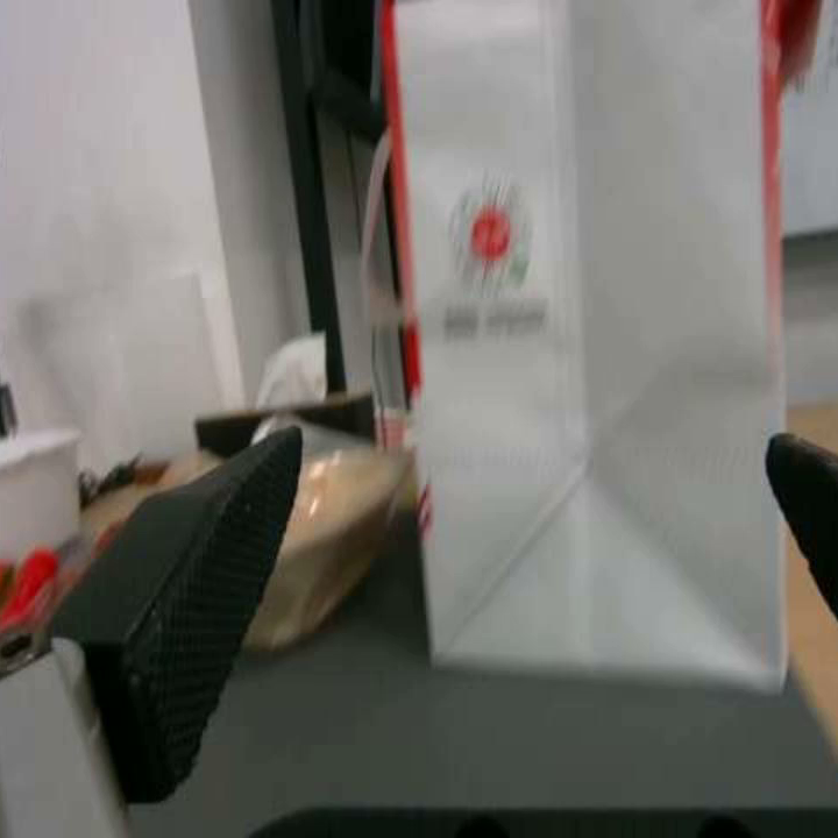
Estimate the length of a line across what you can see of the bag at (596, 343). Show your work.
Real span ≈ 19.0 cm
Opposite edges: (412, 346), (778, 341)
Span in the image = √((778 − 412)² + (346 − 341)²) = 366 px
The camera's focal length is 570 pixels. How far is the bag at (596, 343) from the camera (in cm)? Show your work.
Distance = focal length × real span ÷ span in the image = 570 × 19.0 ÷ 366 = 29.6 cm
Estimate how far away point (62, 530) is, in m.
0.635
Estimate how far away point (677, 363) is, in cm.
28.8
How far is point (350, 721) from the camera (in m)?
0.319
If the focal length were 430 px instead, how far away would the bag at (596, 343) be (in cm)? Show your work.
Distance = focal length × real span ÷ span in the image = 430 × 19.0 ÷ 366 = 22.3 cm
